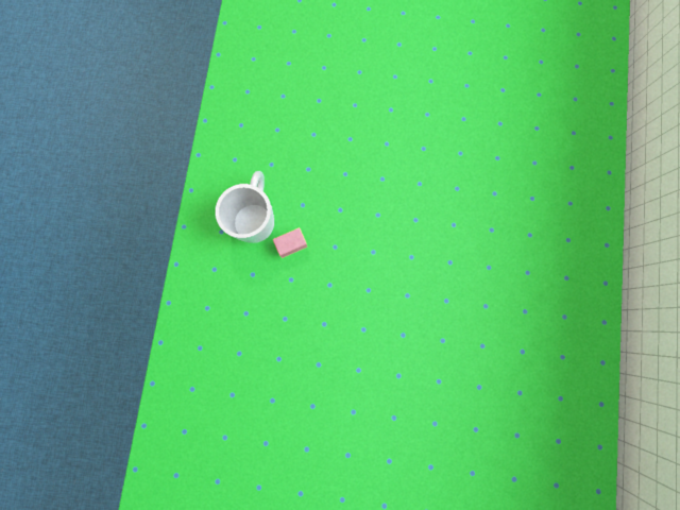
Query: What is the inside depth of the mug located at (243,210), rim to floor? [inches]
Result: 3
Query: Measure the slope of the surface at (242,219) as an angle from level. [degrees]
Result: 1
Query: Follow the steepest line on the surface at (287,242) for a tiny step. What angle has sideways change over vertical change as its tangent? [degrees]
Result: 90
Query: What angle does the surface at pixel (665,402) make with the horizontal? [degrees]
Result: 90
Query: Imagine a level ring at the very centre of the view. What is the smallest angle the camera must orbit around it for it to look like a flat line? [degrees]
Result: 81
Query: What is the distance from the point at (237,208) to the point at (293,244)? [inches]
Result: 4
